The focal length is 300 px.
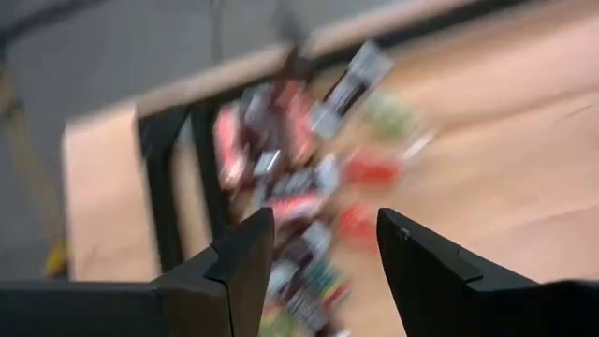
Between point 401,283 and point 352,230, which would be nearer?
point 401,283

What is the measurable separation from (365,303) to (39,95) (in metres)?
1.776

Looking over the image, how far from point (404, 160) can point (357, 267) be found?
103mm

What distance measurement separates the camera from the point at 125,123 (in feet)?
1.085

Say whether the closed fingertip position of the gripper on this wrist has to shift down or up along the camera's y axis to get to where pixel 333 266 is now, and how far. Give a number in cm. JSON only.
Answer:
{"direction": "down", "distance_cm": 6.4}

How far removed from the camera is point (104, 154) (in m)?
0.332

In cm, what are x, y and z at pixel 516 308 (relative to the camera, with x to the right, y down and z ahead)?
(3.4, 2.2, 4.8)

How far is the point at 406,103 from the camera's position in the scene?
27.7cm

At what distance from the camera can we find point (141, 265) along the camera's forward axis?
0.973 feet

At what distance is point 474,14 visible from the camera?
0.274 m

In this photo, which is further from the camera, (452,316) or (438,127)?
(438,127)

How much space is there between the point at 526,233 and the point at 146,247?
340 mm

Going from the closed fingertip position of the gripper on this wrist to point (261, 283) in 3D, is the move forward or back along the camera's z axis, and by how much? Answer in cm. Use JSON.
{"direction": "back", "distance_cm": 2.5}

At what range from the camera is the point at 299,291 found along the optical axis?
26.3cm

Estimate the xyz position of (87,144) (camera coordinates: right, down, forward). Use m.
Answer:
(-0.243, -0.030, 0.341)

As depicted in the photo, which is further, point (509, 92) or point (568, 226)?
point (509, 92)

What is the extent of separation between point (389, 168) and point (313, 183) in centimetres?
6.9

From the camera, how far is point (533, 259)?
23.7 cm

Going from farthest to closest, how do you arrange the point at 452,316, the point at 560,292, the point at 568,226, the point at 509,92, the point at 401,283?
the point at 509,92
the point at 568,226
the point at 401,283
the point at 452,316
the point at 560,292

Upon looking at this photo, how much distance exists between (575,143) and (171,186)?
35.8 cm

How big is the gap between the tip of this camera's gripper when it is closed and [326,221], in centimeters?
16.6

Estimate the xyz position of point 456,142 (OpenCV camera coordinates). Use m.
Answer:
(0.135, -0.025, 0.264)

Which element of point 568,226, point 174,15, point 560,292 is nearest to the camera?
point 560,292

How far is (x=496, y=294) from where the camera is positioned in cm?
5.3

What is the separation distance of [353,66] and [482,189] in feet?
0.509

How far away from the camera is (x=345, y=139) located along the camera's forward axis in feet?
0.922

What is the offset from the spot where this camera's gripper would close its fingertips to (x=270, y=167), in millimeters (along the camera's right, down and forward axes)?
(-39, -23, 169)
